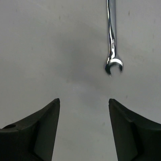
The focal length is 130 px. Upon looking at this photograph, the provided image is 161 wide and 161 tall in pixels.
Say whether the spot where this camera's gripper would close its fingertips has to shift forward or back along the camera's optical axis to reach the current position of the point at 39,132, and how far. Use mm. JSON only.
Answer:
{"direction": "back", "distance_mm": 64}

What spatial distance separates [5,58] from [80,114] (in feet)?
0.514

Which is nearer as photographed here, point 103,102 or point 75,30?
point 75,30

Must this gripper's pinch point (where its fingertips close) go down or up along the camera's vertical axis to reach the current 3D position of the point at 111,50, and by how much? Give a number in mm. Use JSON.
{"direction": "up", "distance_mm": 71}

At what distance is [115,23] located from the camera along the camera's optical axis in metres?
0.192

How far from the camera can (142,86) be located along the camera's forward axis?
0.216 metres

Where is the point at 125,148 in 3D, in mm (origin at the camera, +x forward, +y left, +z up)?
(84, -30, -45)

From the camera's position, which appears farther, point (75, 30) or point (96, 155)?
point (96, 155)

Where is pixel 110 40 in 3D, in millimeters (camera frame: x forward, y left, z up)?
(199, -46, 60)

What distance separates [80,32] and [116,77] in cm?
9.1

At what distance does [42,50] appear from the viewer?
0.210 metres

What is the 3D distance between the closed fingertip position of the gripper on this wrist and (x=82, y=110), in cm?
9.1

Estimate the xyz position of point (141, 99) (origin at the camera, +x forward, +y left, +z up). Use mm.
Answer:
(222, -105, -33)

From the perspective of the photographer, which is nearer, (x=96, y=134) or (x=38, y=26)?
(x=38, y=26)

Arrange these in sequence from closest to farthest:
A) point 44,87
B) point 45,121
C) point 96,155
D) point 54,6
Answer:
1. point 45,121
2. point 54,6
3. point 44,87
4. point 96,155

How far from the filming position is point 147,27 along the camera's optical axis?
19.1 cm

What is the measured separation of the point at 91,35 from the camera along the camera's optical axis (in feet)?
0.654

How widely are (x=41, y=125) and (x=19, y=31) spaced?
171 mm

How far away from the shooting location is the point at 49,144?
0.105 metres

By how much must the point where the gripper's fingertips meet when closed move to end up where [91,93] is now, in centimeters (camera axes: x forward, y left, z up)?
(7.7, -1.5, 0.2)

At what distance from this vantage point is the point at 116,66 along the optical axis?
20.9 cm

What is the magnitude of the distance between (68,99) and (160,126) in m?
0.175

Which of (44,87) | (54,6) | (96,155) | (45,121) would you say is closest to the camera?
(45,121)

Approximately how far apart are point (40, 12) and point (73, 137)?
0.732 feet

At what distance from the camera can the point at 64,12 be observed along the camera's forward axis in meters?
0.193

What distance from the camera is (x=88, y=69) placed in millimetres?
214

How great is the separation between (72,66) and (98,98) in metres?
0.070
